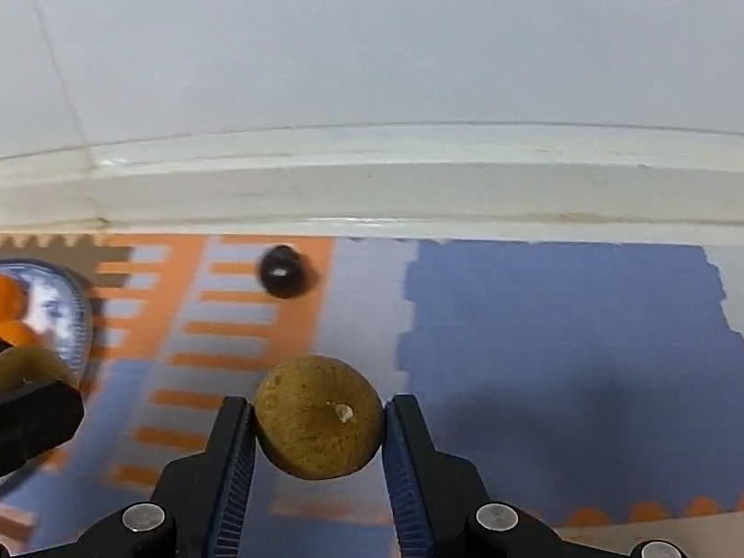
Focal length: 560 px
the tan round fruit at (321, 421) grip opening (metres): 0.027
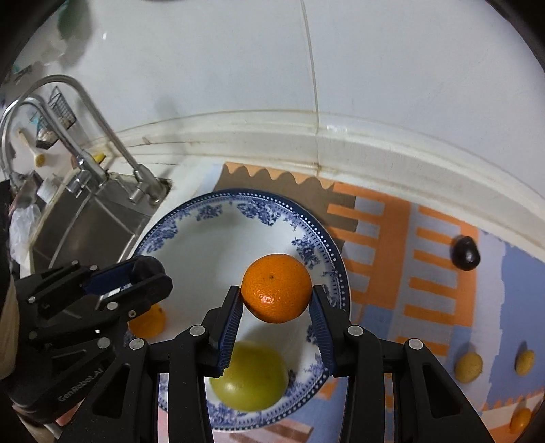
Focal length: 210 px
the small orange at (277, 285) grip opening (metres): 0.038
